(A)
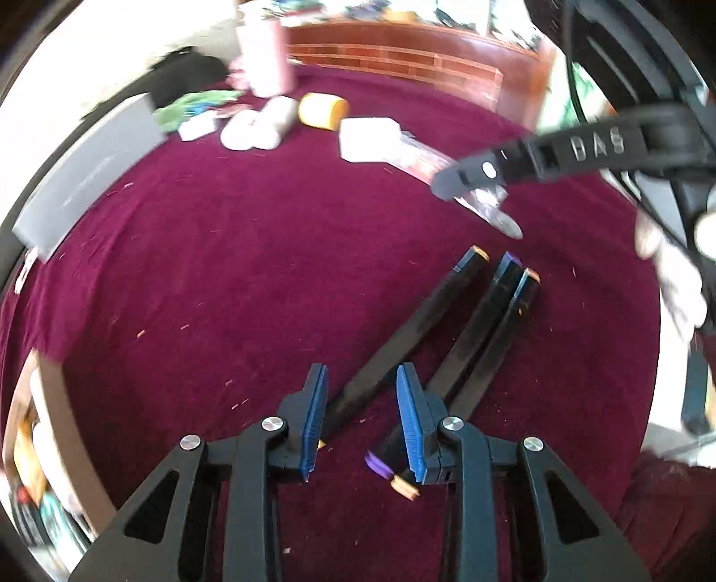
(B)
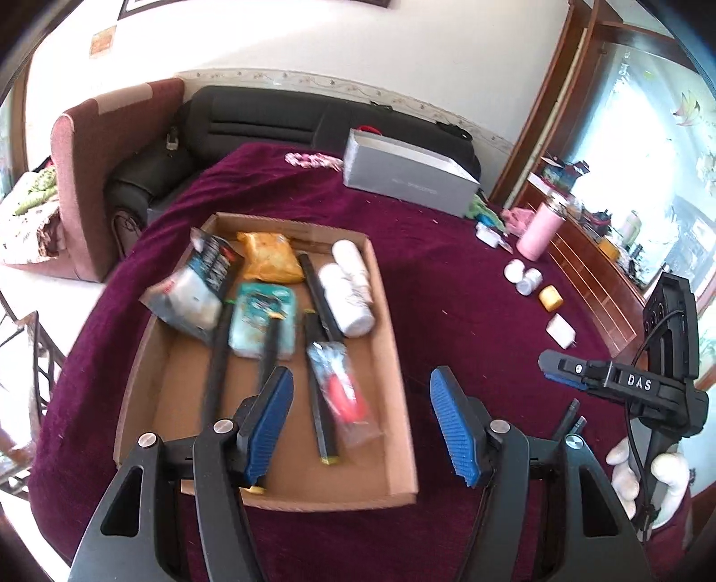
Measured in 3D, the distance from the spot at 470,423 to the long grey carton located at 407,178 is 53 centimetres.
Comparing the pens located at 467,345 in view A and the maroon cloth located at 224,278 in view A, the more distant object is the maroon cloth.
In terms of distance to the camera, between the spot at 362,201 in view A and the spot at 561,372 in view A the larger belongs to the spot at 362,201 in view A.
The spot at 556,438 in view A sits 11 centimetres from the camera.
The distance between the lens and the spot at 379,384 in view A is 13 centimetres.
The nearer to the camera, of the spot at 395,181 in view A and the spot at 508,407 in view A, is the spot at 508,407 in view A.
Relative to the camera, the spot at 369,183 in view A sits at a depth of 20 centimetres.
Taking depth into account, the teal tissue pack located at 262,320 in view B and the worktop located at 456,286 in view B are 29 centimetres apart.
